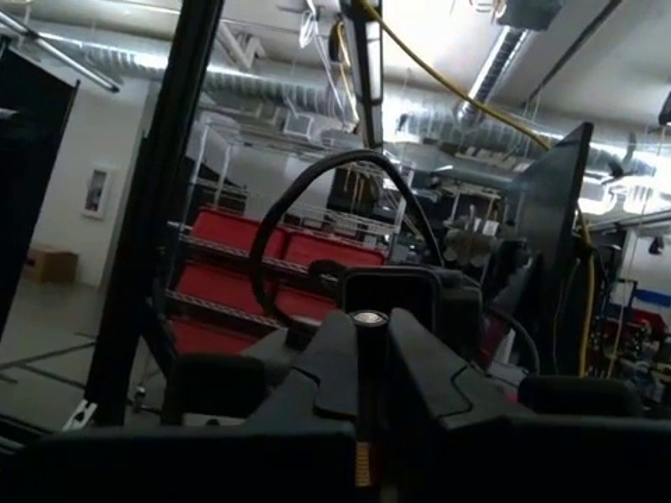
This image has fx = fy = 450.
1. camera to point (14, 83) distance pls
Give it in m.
2.11
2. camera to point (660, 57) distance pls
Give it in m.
3.26
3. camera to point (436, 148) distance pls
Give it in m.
4.88
